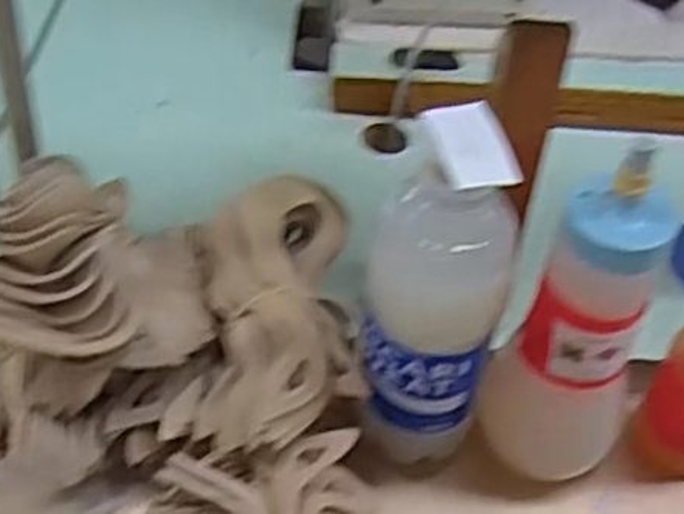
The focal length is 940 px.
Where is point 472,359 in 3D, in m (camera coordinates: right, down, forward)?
(0.060, 0.047, 0.432)

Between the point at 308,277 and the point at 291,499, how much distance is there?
105 millimetres

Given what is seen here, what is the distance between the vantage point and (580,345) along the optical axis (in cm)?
42.1

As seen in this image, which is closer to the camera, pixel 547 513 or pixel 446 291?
pixel 446 291

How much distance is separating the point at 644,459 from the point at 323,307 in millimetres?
194

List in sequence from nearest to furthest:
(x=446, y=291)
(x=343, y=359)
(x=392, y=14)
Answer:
(x=446, y=291) → (x=343, y=359) → (x=392, y=14)

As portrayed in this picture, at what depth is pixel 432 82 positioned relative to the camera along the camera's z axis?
62.7 centimetres

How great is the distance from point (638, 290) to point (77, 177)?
26.1 cm

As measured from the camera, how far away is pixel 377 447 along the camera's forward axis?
18.98 inches

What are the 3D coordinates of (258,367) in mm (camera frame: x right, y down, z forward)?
(-38, 51, 437)

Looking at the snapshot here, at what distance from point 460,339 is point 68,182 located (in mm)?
196

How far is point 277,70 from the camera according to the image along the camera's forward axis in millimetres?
689

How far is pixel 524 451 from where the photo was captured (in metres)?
0.494

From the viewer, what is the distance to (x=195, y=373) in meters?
0.467

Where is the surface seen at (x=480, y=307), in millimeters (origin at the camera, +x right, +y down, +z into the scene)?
(60, 22, 410)

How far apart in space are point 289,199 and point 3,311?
0.141 meters

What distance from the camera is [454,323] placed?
41.3cm

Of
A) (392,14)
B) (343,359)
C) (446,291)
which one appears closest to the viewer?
(446,291)

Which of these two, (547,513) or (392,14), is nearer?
(547,513)

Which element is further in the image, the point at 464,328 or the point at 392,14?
the point at 392,14

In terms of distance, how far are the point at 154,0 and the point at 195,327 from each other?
1.267ft

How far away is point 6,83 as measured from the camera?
47.9 centimetres

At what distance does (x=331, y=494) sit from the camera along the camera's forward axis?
1.471ft
